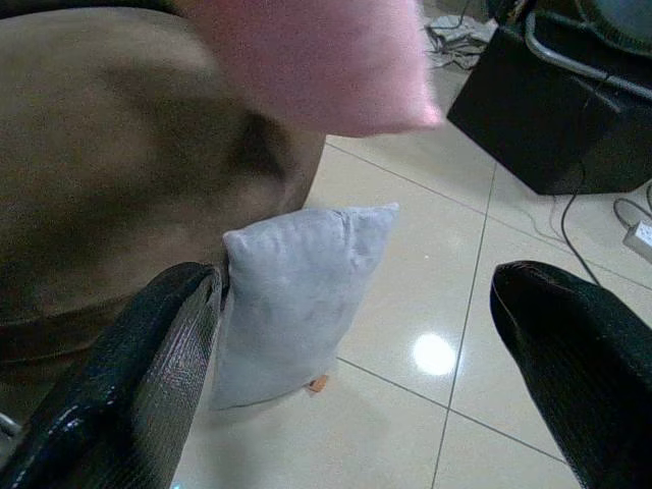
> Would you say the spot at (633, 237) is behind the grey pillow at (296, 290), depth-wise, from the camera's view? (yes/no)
yes
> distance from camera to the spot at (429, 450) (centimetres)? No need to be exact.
77 centimetres
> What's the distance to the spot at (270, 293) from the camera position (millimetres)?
488 millimetres
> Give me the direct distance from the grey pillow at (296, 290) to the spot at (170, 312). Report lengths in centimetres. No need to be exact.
44 centimetres
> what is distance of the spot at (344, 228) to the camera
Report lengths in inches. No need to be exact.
22 inches
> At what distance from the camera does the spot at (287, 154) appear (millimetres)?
591 millimetres
